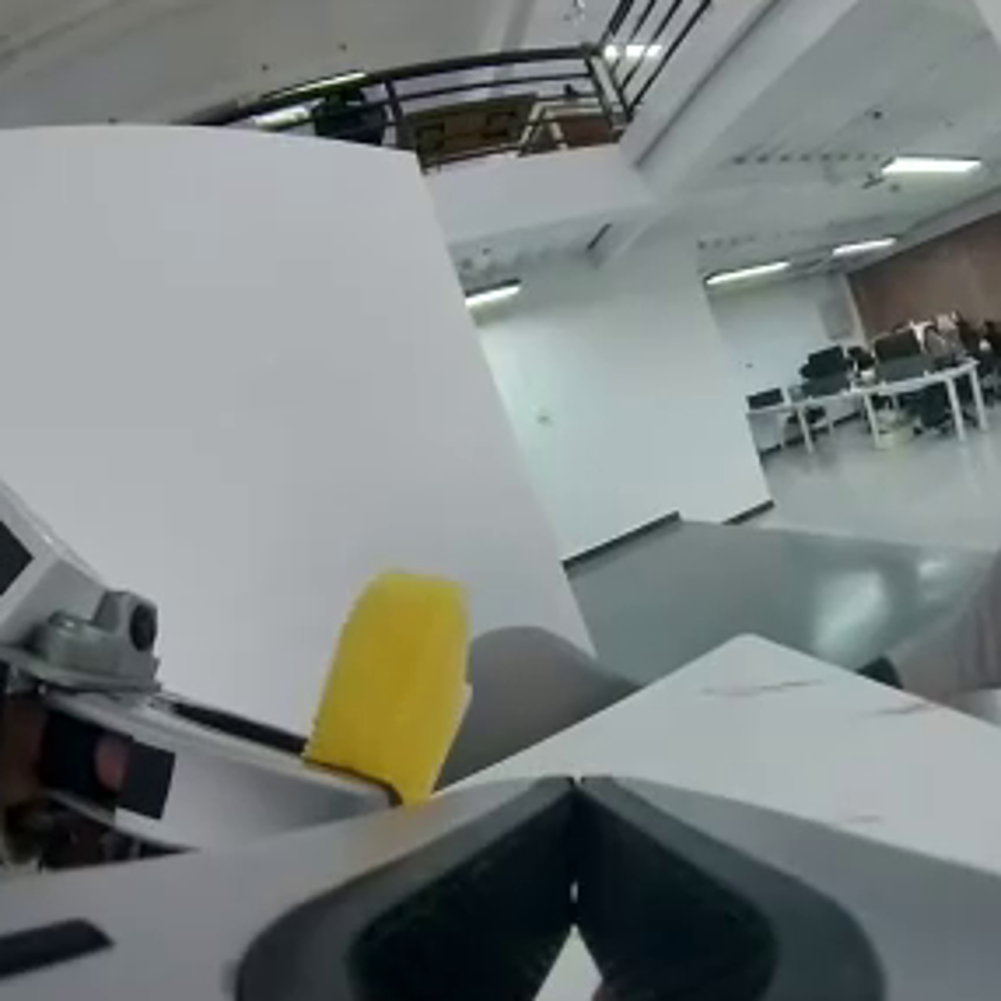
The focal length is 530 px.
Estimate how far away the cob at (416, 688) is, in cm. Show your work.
Real size ≈ 4.8 cm
Edge pixels: (330, 662), (467, 704)
Size in pixels = √((467 − 330)² + (704 − 662)²) = 143 px
Depth = focal length × real size / size in pixels = 530 × 4.8 / 143 = 17.8 cm
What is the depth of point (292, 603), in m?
1.174
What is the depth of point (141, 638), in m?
0.165
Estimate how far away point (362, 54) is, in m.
4.438
